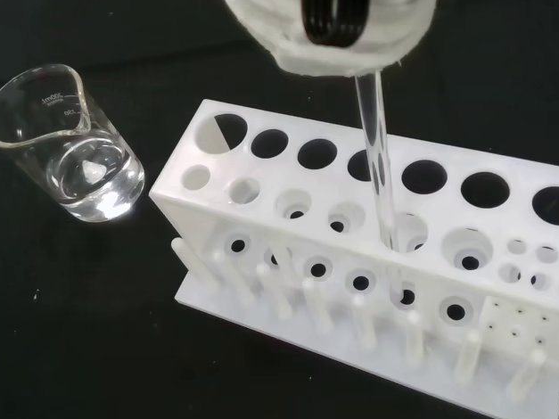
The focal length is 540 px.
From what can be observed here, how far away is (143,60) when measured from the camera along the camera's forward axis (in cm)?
49.4

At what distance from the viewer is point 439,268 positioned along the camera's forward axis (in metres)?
0.24

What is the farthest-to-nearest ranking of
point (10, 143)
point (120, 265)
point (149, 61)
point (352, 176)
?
point (149, 61) > point (120, 265) > point (10, 143) > point (352, 176)

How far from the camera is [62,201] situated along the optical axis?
38.8cm

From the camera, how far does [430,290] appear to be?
281 mm

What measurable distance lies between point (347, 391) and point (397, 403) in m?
0.03

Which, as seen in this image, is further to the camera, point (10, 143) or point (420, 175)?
point (10, 143)

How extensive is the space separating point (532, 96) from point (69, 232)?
0.35 meters

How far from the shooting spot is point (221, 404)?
0.32m

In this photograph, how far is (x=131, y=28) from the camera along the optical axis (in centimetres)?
52.1

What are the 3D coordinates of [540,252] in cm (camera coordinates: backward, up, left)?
(-24.2, -1.9, -11.5)

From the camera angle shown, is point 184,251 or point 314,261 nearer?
point 184,251

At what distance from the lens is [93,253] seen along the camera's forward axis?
1.305ft

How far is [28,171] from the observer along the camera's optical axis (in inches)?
14.30

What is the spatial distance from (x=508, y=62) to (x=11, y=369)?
1.347ft

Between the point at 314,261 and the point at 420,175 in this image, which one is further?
the point at 314,261

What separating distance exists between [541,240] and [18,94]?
32.9 cm

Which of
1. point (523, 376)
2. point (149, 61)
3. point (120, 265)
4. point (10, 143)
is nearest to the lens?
point (523, 376)

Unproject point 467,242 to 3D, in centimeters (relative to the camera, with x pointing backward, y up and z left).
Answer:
(-27.7, -1.7, -9.5)

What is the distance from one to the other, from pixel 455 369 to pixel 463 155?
114mm

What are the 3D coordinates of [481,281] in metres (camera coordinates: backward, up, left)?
(-0.237, -0.031, -0.088)

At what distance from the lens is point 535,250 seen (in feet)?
0.79

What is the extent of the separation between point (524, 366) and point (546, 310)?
0.116ft
